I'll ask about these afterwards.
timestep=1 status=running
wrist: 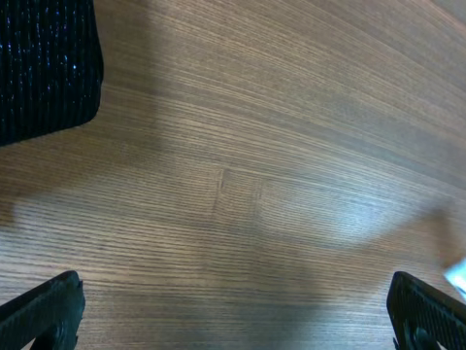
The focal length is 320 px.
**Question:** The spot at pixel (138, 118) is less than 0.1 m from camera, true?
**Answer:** no

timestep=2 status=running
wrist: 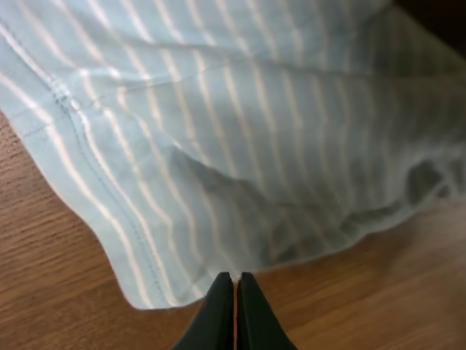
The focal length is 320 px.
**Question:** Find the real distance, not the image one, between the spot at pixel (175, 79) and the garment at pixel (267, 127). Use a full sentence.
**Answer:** The distance separating the spot at pixel (175, 79) and the garment at pixel (267, 127) is roughly 0.043 m.

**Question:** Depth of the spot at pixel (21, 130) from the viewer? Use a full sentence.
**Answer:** In camera coordinates, the spot at pixel (21, 130) has a depth of 0.118 m.

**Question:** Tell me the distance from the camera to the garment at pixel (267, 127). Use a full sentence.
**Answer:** The picture puts the garment at pixel (267, 127) at a depth of 0.135 m.

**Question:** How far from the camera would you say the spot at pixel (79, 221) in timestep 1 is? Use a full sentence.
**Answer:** The spot at pixel (79, 221) in timestep 1 sits 0.211 m from the camera.

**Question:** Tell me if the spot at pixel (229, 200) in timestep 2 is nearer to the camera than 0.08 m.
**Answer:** no

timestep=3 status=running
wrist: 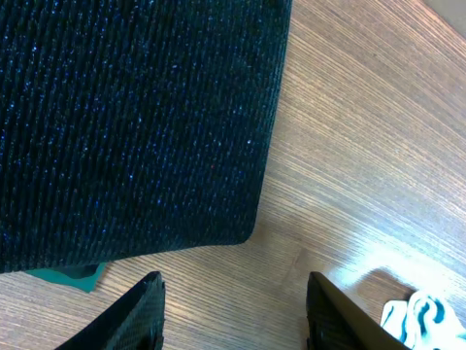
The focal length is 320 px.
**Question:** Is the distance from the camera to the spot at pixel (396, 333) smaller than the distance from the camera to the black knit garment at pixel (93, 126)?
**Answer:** no

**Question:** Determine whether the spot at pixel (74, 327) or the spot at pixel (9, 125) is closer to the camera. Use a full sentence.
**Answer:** Between the spot at pixel (74, 327) and the spot at pixel (9, 125), the one closer to the camera is the spot at pixel (9, 125).

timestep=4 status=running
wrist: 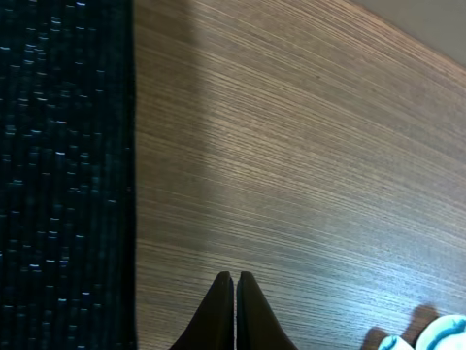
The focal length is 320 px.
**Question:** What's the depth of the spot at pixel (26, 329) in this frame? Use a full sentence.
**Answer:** The spot at pixel (26, 329) lies at roughly 0.072 m from the camera.

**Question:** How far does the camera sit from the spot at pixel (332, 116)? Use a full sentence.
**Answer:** From the viewpoint of this photo, the spot at pixel (332, 116) is 0.258 m away.

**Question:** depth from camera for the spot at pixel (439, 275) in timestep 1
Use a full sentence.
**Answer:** The spot at pixel (439, 275) in timestep 1 sits 0.357 m from the camera.

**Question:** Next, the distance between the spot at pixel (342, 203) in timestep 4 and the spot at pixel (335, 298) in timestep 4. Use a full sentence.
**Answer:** The distance from the spot at pixel (342, 203) in timestep 4 to the spot at pixel (335, 298) in timestep 4 is 0.074 m.

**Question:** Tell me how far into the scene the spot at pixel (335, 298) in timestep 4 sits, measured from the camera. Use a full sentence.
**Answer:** From the look of it, the spot at pixel (335, 298) in timestep 4 is 0.242 m from the camera.

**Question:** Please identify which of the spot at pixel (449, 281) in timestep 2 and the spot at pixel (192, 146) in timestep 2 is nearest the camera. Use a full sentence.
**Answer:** Between the spot at pixel (449, 281) in timestep 2 and the spot at pixel (192, 146) in timestep 2, the one more in the foreground is the spot at pixel (192, 146) in timestep 2.

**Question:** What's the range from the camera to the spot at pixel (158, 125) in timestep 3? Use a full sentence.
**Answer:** The spot at pixel (158, 125) in timestep 3 appears at a camera distance of 0.119 m.

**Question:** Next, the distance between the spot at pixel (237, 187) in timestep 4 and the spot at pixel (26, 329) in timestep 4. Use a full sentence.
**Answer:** The vector from the spot at pixel (237, 187) in timestep 4 to the spot at pixel (26, 329) in timestep 4 has a length of 0.166 m.

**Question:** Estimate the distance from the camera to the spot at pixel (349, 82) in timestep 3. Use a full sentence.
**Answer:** From the lens, the spot at pixel (349, 82) in timestep 3 is about 0.302 m away.

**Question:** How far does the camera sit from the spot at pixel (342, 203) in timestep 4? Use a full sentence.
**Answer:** The spot at pixel (342, 203) in timestep 4 sits 0.253 m from the camera.

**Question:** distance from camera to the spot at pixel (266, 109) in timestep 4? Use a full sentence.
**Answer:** The estimated depth of the spot at pixel (266, 109) in timestep 4 from the camera is 0.242 m.

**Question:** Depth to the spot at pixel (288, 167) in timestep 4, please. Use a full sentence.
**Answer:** The spot at pixel (288, 167) in timestep 4 lies at roughly 0.242 m from the camera.

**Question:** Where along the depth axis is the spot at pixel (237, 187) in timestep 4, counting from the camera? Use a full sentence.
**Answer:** From where the picture was taken, the spot at pixel (237, 187) in timestep 4 is about 0.229 m away.

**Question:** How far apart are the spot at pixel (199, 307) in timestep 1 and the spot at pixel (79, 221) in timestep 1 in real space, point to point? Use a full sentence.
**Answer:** The distance separating the spot at pixel (199, 307) in timestep 1 and the spot at pixel (79, 221) in timestep 1 is roughly 0.108 m.

